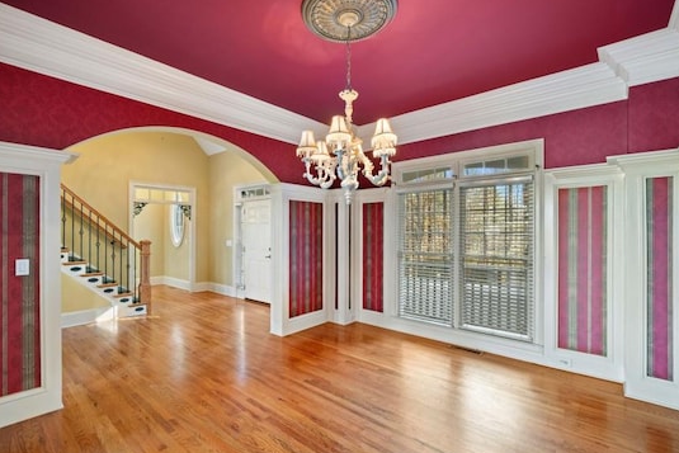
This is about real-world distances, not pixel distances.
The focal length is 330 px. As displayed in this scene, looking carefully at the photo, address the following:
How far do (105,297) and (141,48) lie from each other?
4.19 meters

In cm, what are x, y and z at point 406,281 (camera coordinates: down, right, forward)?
(78, 95, 483)

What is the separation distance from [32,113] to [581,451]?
4642 mm

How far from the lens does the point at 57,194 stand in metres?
2.60

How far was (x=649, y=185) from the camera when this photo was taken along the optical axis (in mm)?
2980

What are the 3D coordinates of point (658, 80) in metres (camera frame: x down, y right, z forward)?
(-1.25, 2.71, 2.98)

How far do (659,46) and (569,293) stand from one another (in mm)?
2314

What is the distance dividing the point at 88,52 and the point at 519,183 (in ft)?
14.4

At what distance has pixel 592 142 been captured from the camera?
11.4ft

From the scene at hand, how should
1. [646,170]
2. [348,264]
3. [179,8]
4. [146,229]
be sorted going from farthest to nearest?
[146,229] → [348,264] → [646,170] → [179,8]

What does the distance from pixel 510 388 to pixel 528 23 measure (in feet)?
10.1

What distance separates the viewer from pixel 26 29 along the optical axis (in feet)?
7.54

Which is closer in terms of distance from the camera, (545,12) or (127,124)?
(545,12)

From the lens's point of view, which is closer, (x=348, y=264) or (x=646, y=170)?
(x=646, y=170)

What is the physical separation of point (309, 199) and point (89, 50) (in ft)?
9.93

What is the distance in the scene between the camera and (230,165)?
7.31 m

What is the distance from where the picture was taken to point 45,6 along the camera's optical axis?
7.18 ft

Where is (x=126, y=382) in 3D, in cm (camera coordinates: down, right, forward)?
(150, -205, 310)

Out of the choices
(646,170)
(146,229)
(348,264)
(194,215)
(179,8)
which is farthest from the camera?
(146,229)

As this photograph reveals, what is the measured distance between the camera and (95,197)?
18.8ft

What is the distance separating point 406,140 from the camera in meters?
4.71

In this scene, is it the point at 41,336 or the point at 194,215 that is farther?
the point at 194,215

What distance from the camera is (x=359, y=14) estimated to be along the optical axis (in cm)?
234
